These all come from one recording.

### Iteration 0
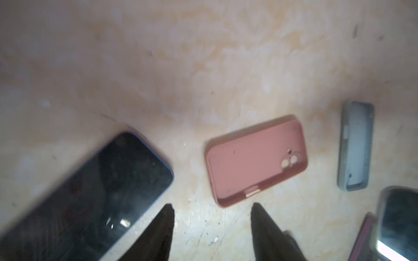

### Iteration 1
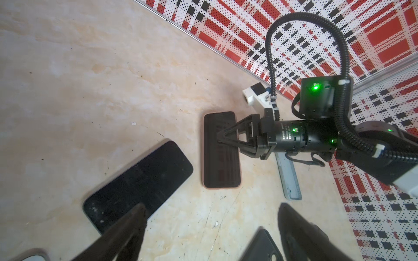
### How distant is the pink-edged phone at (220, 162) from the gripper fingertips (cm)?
About 20.5 cm.

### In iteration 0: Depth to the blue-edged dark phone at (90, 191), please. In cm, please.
About 13.6 cm.


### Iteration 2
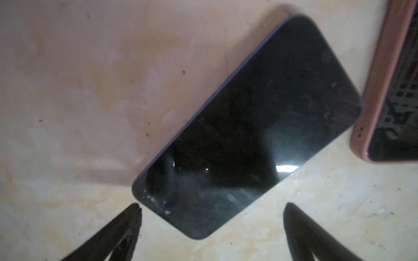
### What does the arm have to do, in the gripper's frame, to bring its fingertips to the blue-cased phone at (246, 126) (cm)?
Right 2.3 cm, up 4.8 cm and forward 2.1 cm.

